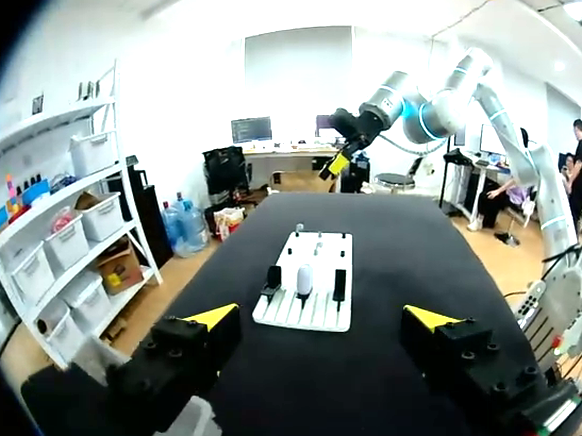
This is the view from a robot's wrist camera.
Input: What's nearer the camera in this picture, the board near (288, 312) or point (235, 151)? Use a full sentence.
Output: The board near (288, 312) and point (235, 151) differ in depth, and the closer of them is the board near (288, 312).
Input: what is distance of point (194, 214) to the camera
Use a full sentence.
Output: The distance between the lens and point (194, 214) is 192.5 cm.
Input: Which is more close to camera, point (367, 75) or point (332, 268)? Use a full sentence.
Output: Looking at point (367, 75) and point (332, 268), the camera sits closer to point (332, 268).
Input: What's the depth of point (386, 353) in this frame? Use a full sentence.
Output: Relative to the camera, point (386, 353) sits at a depth of 25.3 cm.
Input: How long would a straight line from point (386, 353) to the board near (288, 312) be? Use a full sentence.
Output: The real-world distance between point (386, 353) and the board near (288, 312) is approximately 16.7 cm.
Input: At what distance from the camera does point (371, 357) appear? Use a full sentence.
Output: The range from the camera to point (371, 357) is 25.2 cm.
